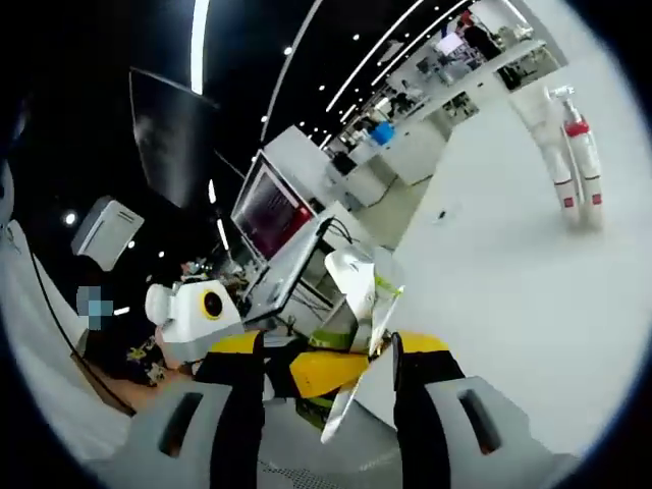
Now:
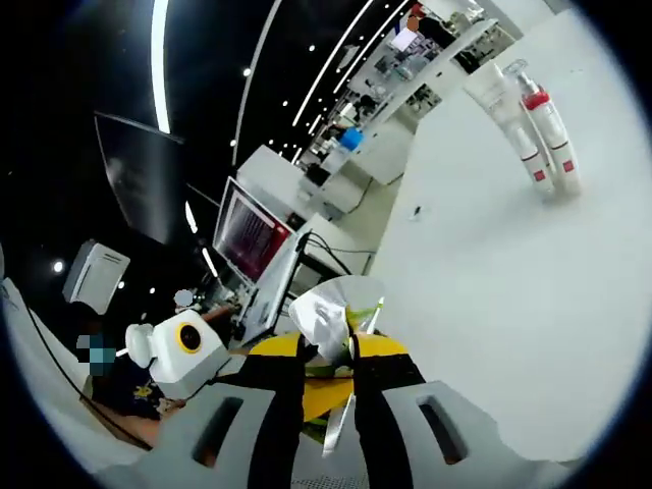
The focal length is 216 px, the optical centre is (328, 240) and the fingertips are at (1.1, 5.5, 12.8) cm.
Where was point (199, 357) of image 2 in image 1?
[217, 324]
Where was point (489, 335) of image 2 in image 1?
[498, 348]
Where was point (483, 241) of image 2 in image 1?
[505, 256]
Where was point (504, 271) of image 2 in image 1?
[522, 289]
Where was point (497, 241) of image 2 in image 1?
[519, 258]
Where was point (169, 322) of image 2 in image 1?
[194, 287]
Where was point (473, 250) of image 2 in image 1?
[493, 262]
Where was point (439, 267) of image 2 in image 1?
[458, 273]
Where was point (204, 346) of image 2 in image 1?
[223, 315]
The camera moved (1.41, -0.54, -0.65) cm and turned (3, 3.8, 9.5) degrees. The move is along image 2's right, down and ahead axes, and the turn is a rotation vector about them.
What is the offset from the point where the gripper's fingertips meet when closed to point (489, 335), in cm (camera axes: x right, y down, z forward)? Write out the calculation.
Same point in image 1: (498, 348)
Lens distortion: too large to triangulate
Depth ≈ 17.7 cm
Right of the camera ≈ 18.4 cm
Down from the camera ≈ 10.9 cm
From the fingertips = (right, down, depth) − fingertips = (18.4, 10.9, 17.7) − (1.1, 5.5, 12.8) = (17.3, 5.4, 4.9) cm
Is that point where the fingertips would close? no
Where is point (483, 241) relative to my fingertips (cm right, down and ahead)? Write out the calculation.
Same point in image 1: (505, 256)
Lens distortion: too large to triangulate
Depth ≈ 26.3 cm
Right of the camera ≈ 23.3 cm
Down from the camera ≈ 0.2 cm
From the fingertips = (right, down, depth) − fingertips = (23.3, 0.2, 26.3) − (1.1, 5.5, 12.8) = (22.2, -5.3, 13.5) cm
Is that point where the fingertips would close? no
